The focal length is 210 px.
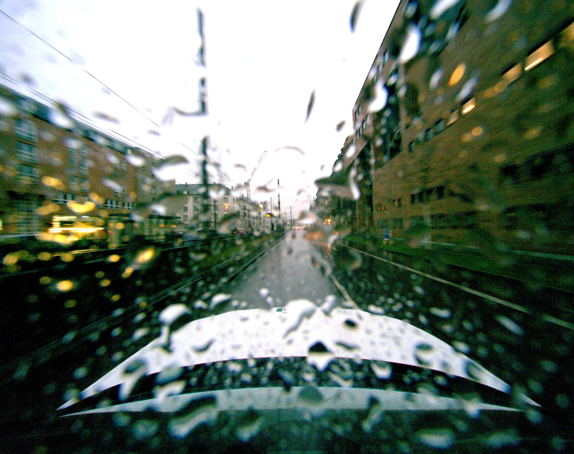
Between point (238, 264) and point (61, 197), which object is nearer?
point (238, 264)

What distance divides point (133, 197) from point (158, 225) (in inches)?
1166

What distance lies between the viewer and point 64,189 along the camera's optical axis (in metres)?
31.7

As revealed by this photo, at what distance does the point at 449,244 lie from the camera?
45.9 feet

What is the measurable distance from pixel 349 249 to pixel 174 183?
49.1 m

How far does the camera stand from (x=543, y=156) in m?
8.53

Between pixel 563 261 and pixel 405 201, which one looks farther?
pixel 405 201

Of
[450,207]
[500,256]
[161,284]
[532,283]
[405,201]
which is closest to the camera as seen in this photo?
[161,284]

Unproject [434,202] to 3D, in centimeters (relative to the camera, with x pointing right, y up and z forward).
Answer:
(1028, 164, 1538)

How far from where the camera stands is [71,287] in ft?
7.87

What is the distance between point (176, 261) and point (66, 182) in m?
42.2

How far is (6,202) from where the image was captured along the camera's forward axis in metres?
25.4

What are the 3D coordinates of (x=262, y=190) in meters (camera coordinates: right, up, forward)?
(-2.86, 3.49, 21.39)

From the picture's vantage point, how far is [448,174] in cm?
1381

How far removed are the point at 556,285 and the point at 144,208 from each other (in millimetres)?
57018

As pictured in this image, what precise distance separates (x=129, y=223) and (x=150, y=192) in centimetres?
3587

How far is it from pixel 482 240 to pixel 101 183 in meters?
51.5

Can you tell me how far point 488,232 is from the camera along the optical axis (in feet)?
36.1

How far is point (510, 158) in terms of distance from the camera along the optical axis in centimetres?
976

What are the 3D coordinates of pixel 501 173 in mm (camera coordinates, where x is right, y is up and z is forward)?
(9995, 2469, 10208)

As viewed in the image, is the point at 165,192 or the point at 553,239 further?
the point at 165,192

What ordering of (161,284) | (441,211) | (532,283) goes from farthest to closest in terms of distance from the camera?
(441,211), (532,283), (161,284)

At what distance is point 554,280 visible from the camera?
5.62 metres
